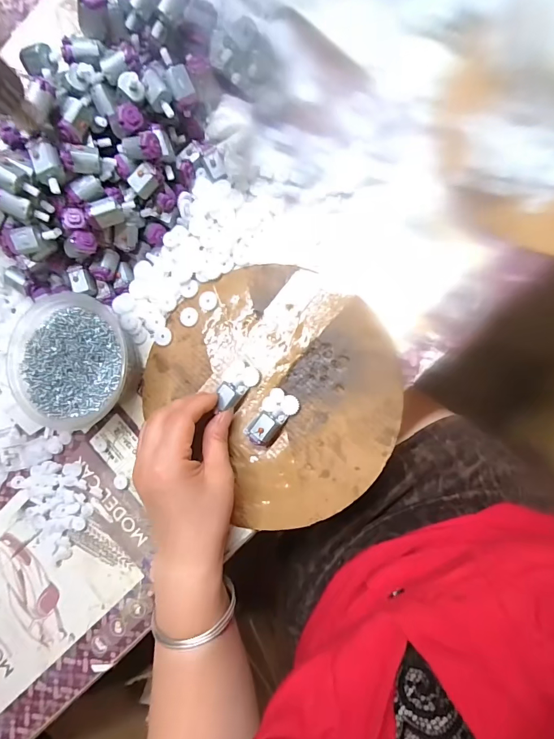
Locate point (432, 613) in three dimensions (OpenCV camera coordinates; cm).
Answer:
(8.6, 13.6, 21.0)

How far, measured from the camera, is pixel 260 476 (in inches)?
13.14

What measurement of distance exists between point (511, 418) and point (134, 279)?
0.916 metres

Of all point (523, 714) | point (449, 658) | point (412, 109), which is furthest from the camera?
point (412, 109)

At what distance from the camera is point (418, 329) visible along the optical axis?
0.322m

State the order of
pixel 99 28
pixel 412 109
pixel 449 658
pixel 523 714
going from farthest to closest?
1. pixel 412 109
2. pixel 99 28
3. pixel 449 658
4. pixel 523 714

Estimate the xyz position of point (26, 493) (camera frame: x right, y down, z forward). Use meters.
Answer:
(-0.244, 0.121, 0.369)

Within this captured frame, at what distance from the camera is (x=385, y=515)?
39.2cm

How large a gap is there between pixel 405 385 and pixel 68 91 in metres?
0.341

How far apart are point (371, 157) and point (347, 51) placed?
0.101 metres

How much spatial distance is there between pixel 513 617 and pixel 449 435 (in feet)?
0.773

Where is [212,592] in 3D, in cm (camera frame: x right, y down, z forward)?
(-4.7, 16.4, 27.7)

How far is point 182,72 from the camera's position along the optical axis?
312mm

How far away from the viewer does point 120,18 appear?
0.995 ft

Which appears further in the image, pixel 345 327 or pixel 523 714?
pixel 345 327

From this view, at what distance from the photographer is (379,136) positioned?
0.341 m

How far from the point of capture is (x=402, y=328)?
12.73 inches

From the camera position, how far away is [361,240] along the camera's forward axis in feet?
1.114

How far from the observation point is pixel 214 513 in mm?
280

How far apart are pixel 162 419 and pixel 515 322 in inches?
35.37

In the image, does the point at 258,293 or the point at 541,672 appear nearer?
the point at 541,672

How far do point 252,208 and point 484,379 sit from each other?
84.0 centimetres

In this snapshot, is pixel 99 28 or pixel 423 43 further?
pixel 423 43
